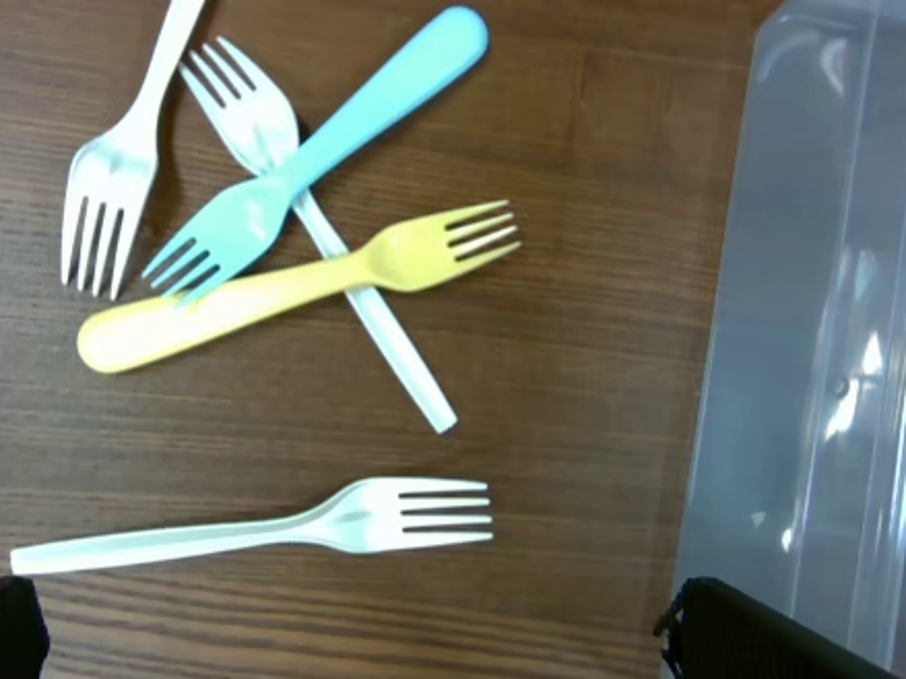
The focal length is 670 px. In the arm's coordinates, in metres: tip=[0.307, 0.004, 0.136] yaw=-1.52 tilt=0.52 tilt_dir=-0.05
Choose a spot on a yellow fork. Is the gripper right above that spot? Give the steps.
Yellow fork: at (411, 259)
Where the gripper would land: (336, 492)
Offset right in the picture ~ 0.025 m
Offset up in the picture ~ 0.084 m
Picture right, in the arm's axes = (cos(yaw), sin(yaw)) = (cos(-1.52), sin(-1.52)) = (0.051, -0.999)
Picture up, in the arm's axes = (-sin(yaw), cos(yaw)) = (0.999, 0.051)
Move = offset right * picture right + offset up * picture up = 0.025 * (0.051, -0.999) + 0.084 * (0.999, 0.051) = (0.085, -0.021) m
Goal = tip + move = (0.307, 0.004) + (0.085, -0.021) = (0.392, -0.017) m
Length of the move = sqrt(0.085**2 + (-0.021)**2) = 0.088 m
Lined up (within 0.02 m)? 0.088 >= 0.02, so no
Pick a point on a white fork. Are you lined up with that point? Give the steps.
White fork: at (370, 516)
Where the gripper would land: (336, 492)
Offset right in the picture ~ 0.012 m
Offset up in the picture ~ -0.009 m
Picture right, in the arm's axes = (cos(yaw), sin(yaw)) = (cos(-1.52), sin(-1.52)) = (0.051, -0.999)
Picture up, in the arm's axes = (-sin(yaw), cos(yaw)) = (0.999, 0.051)
Move = offset right * picture right + offset up * picture up = 0.012 * (0.051, -0.999) + (-0.009) * (0.999, 0.051) = (-0.008, -0.012) m
Goal = tip + move = (0.307, 0.004) + (-0.008, -0.012) = (0.299, -0.008) m
Length of the move = sqrt((-0.008)**2 + (-0.012)**2) = 0.014 m
Lined up (within 0.02 m)? 0.014 < 0.02, so yes
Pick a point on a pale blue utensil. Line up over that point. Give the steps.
Pale blue utensil: at (228, 236)
Where the gripper would land: (336, 492)
Offset right in the picture ~ -0.040 m
Offset up in the picture ~ 0.089 m
Picture right, in the arm's axes = (cos(yaw), sin(yaw)) = (cos(-1.52), sin(-1.52)) = (0.051, -0.999)
Picture up, in the arm's axes = (-sin(yaw), cos(yaw)) = (0.999, 0.051)
Move = offset right * picture right + offset up * picture up = -0.040 * (0.051, -0.999) + 0.089 * (0.999, 0.051) = (0.087, 0.044) m
Goal = tip + move = (0.307, 0.004) + (0.087, 0.044) = (0.394, 0.048) m
Length of the move = sqrt(0.087**2 + 0.044**2) = 0.097 m
Lined up already (within 0.02 m)? 0.097 >= 0.02, so no
